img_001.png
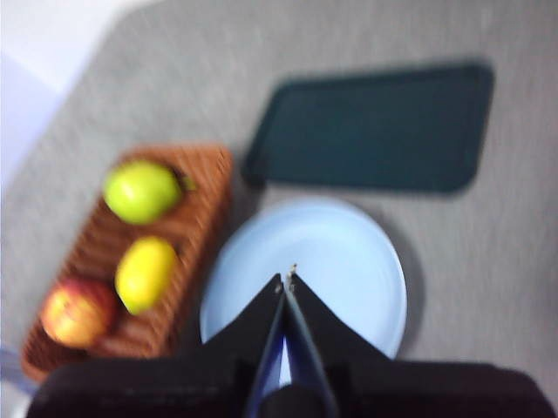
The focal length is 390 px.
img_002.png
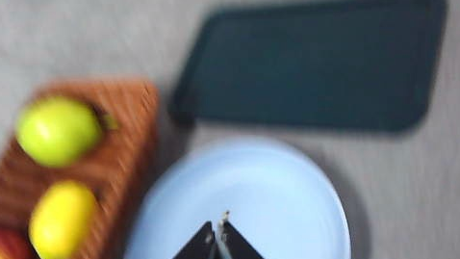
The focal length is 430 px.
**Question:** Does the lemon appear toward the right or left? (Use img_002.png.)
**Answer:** Left

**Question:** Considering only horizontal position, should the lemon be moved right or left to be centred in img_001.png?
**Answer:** Right

